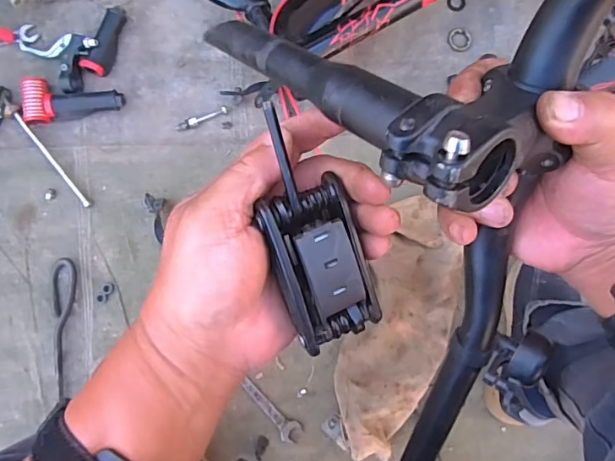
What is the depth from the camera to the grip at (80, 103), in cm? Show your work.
Edges: (19, 100), (125, 100)
Real span across the view ~ 15.2 cm
Apparent span = 125 - 19 = 106 px
Focal length ~ 500 px
Distance = focal length * real span / apparent span = 500 * 15.2 / 106 = 71.7 cm
